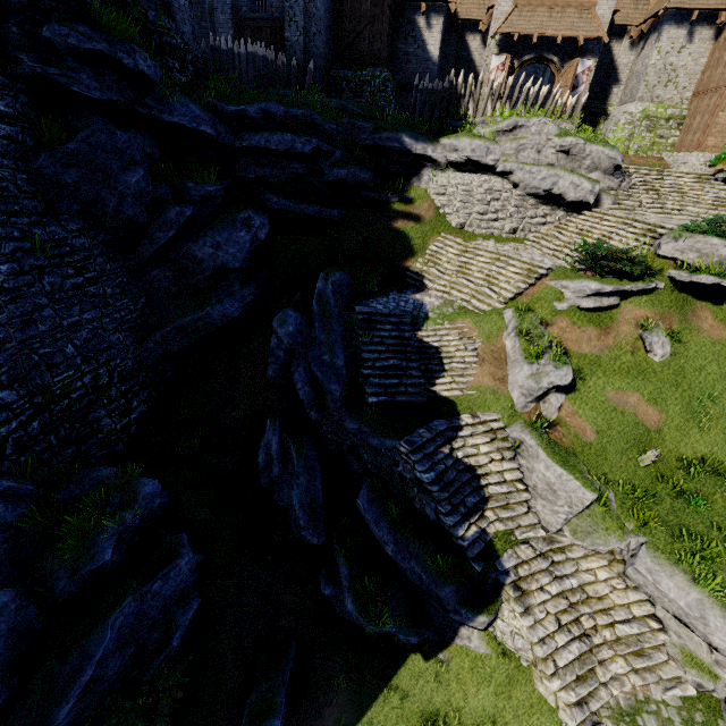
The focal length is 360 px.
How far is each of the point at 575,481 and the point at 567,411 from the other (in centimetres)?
289

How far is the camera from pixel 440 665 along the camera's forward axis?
34.4 feet

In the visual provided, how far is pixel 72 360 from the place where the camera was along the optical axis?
1088cm

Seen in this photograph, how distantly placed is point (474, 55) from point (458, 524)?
1157 inches

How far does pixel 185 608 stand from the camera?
9.80m

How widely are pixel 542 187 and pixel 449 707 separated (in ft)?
66.5

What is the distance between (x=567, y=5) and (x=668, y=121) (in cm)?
888

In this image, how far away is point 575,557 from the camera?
10.6 metres

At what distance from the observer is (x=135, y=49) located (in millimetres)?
10125

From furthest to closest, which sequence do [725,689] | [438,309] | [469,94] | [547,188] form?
[469,94] > [547,188] > [438,309] > [725,689]

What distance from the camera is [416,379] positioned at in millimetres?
13289

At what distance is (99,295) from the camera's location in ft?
37.9

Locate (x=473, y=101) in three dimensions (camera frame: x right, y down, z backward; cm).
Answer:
(578, -1367, -1898)

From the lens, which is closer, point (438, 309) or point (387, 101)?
point (438, 309)

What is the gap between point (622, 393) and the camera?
41.6 ft

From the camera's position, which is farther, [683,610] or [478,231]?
[478,231]

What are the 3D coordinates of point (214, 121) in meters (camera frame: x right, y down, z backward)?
(-5.18, -8.44, -12.70)

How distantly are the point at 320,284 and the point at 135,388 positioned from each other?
302 inches

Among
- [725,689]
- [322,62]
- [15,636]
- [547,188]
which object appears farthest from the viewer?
[322,62]

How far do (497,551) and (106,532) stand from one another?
34.0 feet

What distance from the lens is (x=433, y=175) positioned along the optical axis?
1812 centimetres

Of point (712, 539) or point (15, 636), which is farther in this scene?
point (712, 539)

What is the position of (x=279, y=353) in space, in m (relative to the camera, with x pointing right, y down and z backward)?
(-2.93, -0.34, -12.77)
